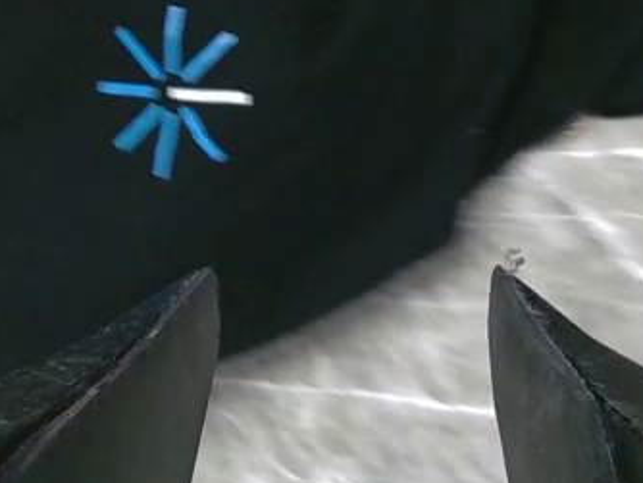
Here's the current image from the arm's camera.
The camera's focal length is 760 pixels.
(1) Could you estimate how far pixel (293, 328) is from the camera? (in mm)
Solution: 308
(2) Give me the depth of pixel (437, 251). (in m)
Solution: 0.310
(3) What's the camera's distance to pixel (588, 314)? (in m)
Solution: 0.293
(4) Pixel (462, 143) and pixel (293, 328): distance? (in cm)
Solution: 10.4
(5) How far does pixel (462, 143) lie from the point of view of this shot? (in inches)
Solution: 10.1
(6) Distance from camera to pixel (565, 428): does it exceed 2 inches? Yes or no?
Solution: yes
